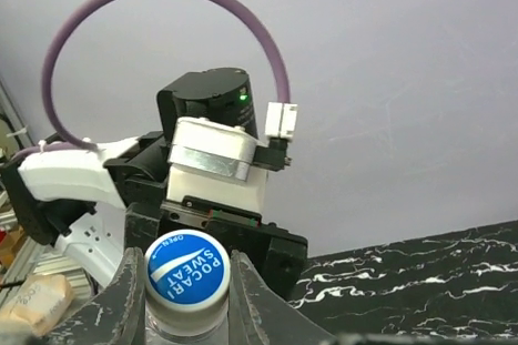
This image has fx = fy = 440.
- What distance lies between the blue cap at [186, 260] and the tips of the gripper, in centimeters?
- 1.2 centimeters
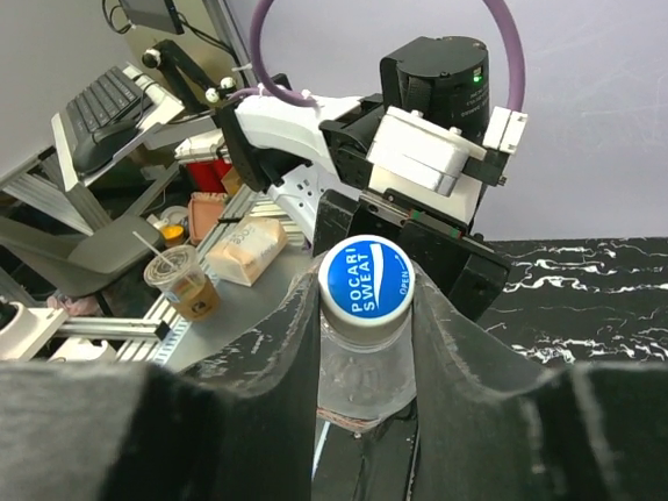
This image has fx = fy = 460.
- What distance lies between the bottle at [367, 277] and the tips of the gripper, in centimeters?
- 1.5 centimeters
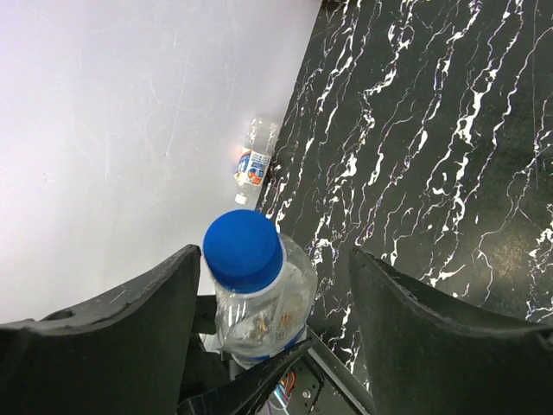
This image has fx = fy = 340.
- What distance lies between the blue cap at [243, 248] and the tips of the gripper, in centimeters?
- 2.6 centimeters
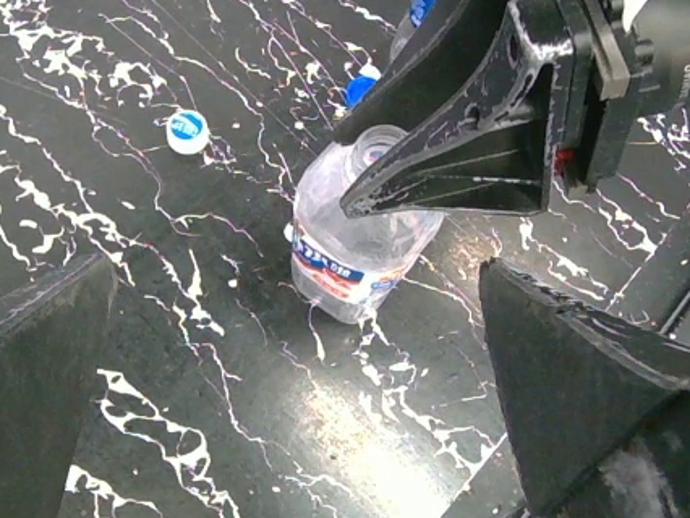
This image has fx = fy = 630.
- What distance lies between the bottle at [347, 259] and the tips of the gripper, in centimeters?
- 16.0 centimeters
